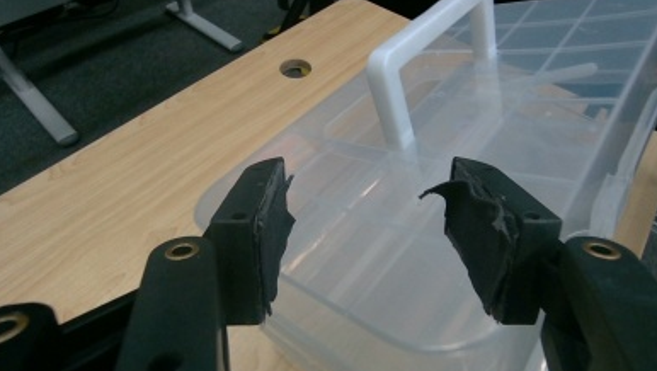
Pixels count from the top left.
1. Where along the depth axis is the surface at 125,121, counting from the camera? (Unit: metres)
around 1.42 metres
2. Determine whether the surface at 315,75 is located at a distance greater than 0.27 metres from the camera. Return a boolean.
true
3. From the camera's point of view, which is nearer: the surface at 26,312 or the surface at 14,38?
the surface at 26,312
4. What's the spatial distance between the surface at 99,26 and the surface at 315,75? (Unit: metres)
around 1.69 metres
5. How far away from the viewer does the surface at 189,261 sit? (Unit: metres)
around 0.07 metres
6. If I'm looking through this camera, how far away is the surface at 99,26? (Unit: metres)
around 1.77 metres
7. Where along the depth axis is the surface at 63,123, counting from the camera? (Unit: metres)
around 1.36 metres
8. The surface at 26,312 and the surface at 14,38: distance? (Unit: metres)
around 2.21 metres
